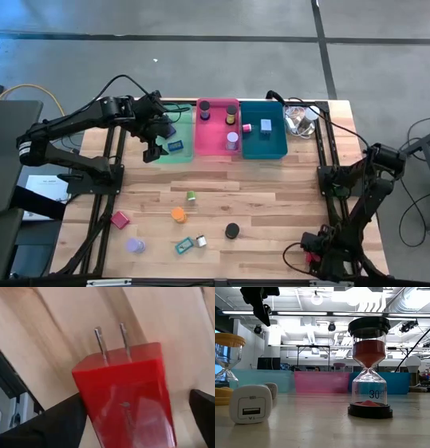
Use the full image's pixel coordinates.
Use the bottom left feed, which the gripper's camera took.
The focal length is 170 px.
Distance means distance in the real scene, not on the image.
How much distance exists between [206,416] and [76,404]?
0.066 m

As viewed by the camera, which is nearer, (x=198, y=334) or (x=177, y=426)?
(x=198, y=334)

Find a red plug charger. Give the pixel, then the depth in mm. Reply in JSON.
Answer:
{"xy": [123, 386], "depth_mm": 77}

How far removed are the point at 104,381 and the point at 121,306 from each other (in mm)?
37

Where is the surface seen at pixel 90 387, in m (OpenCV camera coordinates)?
(-0.007, 0.009, 0.081)

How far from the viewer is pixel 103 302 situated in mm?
85

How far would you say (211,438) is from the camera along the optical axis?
8.1cm

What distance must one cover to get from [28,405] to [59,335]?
58mm

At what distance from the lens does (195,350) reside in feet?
0.272

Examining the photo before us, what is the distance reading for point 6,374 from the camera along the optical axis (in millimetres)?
118

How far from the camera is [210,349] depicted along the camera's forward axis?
0.266 feet

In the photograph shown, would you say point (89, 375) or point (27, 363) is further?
point (27, 363)

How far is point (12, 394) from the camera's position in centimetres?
12.3

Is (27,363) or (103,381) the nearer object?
(103,381)

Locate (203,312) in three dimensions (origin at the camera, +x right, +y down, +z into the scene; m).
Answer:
(0.044, -0.026, 0.075)

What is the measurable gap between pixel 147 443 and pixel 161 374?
0.039 m

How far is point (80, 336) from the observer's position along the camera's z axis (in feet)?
0.314

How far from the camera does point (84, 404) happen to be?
0.093m
